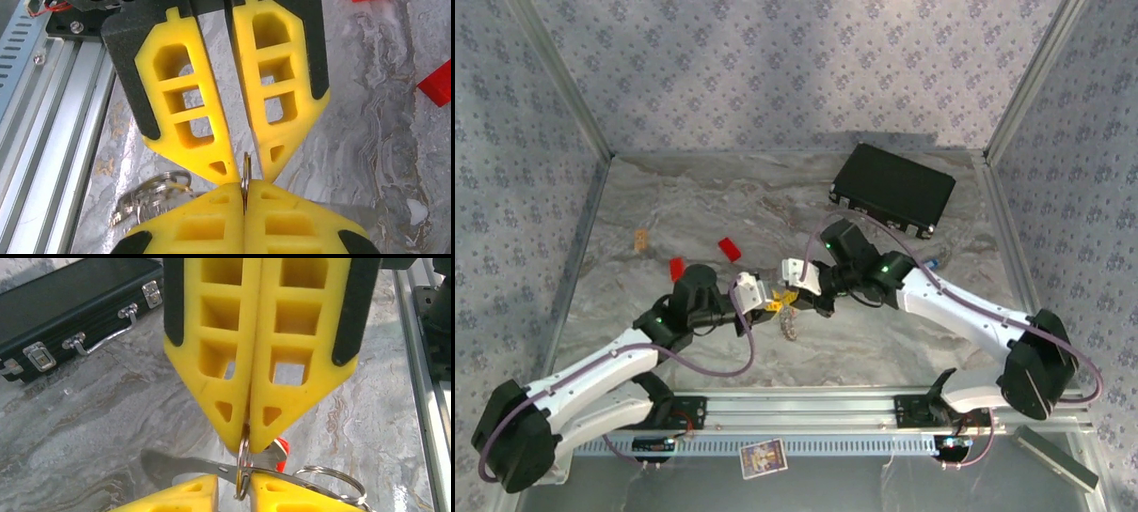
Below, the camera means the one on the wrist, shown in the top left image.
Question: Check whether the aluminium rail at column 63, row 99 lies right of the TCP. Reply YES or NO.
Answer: NO.

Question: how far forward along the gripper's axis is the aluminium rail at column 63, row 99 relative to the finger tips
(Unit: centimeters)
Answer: 19.6

